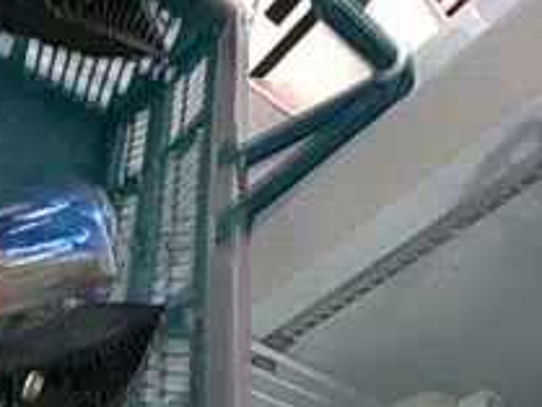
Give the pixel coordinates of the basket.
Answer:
(229, 390)

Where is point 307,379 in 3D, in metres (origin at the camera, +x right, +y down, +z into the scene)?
(0.030, 0.141, 0.455)

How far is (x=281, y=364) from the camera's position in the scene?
44.8cm

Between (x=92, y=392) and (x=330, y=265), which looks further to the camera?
(x=330, y=265)

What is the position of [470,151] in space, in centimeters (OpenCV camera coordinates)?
(11.3, -2.9, 30.7)

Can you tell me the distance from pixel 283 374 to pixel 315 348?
3.1 cm

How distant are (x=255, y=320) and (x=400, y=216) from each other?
0.487ft

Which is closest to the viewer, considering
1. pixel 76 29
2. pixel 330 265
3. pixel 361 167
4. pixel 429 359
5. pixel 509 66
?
pixel 76 29

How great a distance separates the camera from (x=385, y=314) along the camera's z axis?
41.5 cm

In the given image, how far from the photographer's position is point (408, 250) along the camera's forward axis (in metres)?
0.366

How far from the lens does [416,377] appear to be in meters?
0.467

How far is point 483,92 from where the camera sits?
0.280 meters

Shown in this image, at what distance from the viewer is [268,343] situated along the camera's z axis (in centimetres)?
44.8

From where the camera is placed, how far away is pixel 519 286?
38.2 centimetres

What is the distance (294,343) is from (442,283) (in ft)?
0.419

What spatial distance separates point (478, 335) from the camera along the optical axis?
0.425 m

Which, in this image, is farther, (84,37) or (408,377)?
(408,377)

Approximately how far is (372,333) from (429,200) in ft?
0.462
